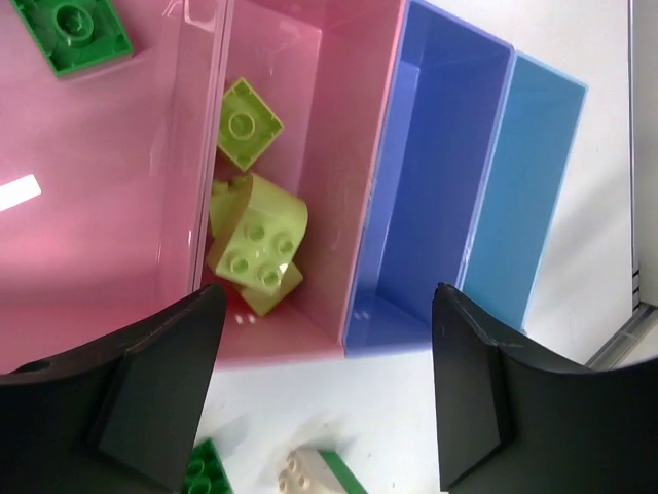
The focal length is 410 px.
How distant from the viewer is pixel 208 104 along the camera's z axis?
0.142 metres

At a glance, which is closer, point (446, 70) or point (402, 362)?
point (446, 70)

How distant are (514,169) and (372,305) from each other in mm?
138

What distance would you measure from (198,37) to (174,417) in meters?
0.138

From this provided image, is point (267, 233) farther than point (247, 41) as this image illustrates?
No

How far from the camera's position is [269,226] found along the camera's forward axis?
18.2 centimetres

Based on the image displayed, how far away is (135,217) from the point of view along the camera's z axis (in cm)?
19.9

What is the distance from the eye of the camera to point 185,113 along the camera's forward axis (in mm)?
171

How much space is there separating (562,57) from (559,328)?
0.907ft

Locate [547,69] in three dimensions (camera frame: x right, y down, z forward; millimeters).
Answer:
(121, -101, 222)

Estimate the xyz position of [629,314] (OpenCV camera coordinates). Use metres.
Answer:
(0.394, 0.083, 0.523)

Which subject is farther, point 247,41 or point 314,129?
point 314,129

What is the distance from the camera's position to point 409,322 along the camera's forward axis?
0.813 ft

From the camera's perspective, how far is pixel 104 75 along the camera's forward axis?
0.179 meters

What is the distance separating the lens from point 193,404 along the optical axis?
11.8 cm

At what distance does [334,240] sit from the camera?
0.203 m

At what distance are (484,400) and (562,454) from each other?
0.085 ft
